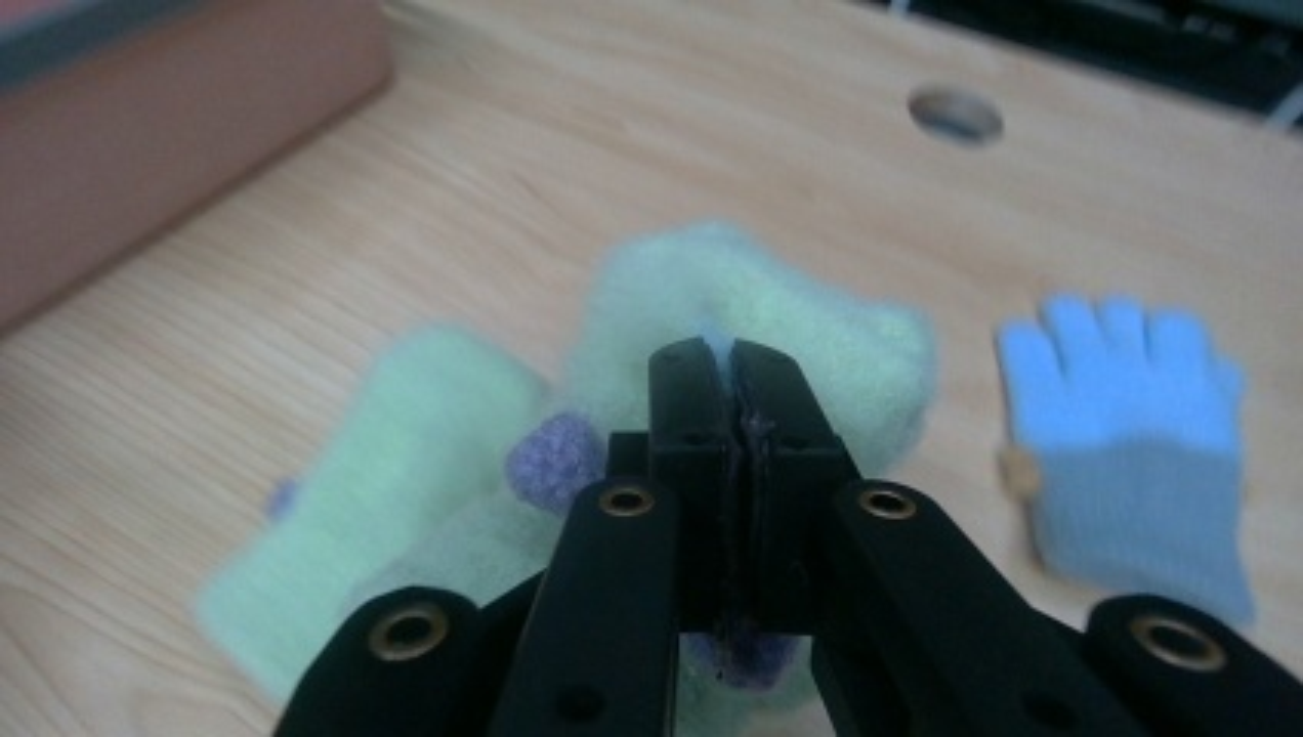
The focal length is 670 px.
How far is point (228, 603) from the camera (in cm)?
17.4
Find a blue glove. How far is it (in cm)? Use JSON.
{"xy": [1123, 388], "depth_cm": 23.6}
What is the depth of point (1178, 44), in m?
1.529
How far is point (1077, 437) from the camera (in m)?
0.223
